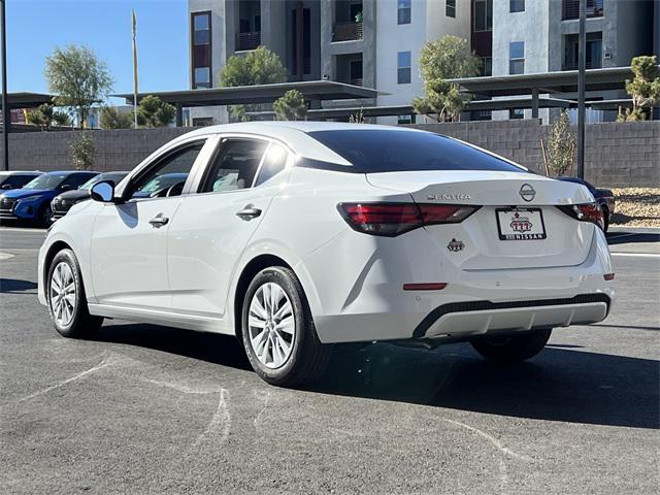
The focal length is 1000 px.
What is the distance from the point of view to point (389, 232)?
5449 millimetres

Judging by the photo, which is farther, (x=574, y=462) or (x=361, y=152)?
(x=361, y=152)

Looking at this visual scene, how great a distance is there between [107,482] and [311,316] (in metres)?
1.81

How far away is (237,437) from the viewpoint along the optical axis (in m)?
4.98

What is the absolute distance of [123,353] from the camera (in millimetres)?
7457

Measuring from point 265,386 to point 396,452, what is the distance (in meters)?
1.65

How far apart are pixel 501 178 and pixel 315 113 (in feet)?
146

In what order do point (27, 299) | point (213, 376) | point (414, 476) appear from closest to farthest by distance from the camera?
point (414, 476), point (213, 376), point (27, 299)

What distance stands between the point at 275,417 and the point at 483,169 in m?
2.10

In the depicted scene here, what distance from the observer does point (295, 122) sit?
7223 mm

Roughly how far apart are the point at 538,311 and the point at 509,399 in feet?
1.78

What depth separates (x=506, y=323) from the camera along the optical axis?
18.6 ft

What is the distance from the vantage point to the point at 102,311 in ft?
25.2

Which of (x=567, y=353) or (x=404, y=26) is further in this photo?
(x=404, y=26)

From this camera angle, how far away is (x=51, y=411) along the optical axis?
5.58 meters

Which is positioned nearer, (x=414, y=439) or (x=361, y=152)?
(x=414, y=439)

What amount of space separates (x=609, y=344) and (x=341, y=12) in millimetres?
54754

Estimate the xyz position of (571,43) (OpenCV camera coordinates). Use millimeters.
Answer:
(12102, -10193, 50094)

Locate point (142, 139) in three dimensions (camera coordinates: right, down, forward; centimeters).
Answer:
(-734, -423, 3925)

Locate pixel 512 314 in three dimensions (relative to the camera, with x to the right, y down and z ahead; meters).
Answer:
(1.03, 0.38, 5.65)

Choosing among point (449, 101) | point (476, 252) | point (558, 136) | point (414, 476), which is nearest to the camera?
point (414, 476)

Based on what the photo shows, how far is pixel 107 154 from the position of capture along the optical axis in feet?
131

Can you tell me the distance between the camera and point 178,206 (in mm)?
6961
